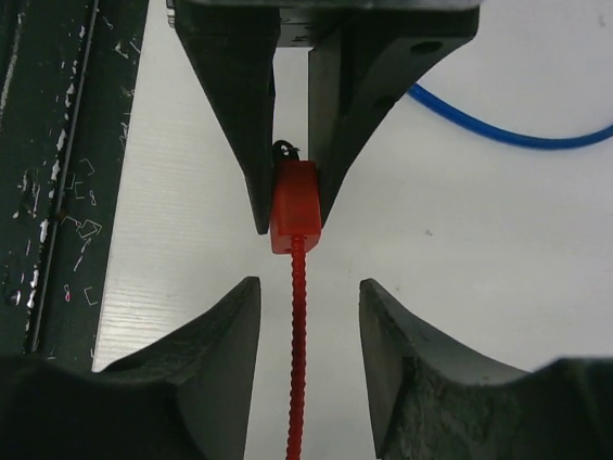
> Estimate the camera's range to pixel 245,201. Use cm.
35.1
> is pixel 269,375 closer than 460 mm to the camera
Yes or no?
yes
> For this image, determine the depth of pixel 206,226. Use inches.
13.4
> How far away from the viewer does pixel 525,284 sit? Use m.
0.408
